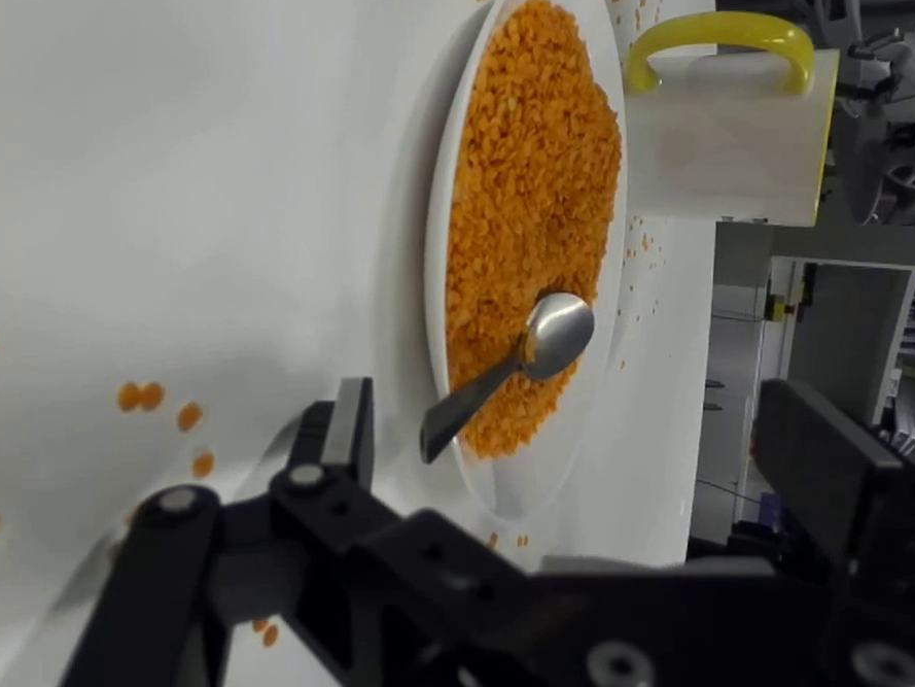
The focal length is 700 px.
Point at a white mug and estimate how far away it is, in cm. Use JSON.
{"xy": [728, 111], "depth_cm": 31.4}
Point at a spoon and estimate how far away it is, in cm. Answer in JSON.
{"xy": [559, 328], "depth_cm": 25.8}
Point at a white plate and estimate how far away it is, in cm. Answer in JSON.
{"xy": [513, 482], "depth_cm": 24.6}
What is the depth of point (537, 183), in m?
0.235
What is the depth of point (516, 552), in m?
0.294
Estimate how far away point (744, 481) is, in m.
2.574
